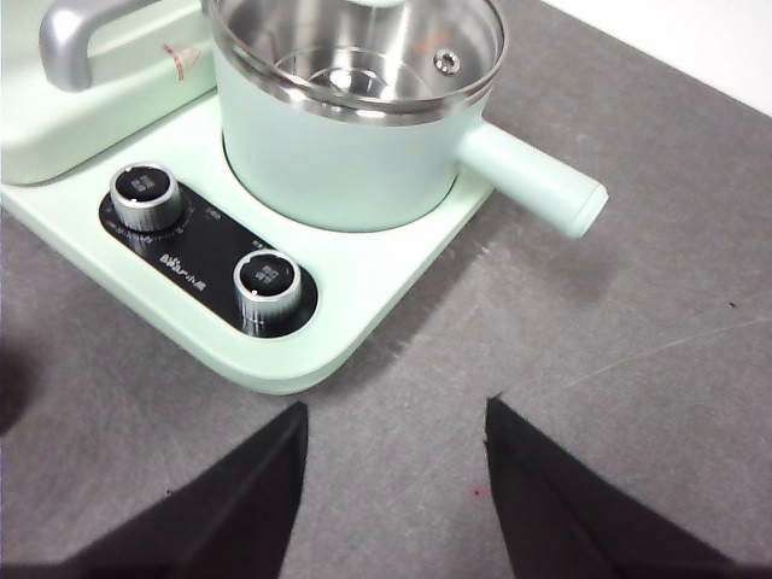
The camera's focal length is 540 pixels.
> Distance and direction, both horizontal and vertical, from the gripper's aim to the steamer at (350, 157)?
Approximately 23 millimetres left and 34 millimetres up.
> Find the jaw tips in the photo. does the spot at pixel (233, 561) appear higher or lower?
The spot at pixel (233, 561) is lower in the photo.
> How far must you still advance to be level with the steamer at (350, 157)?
It's 175 millimetres.
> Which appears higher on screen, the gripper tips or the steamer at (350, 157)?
The steamer at (350, 157) is higher in the image.
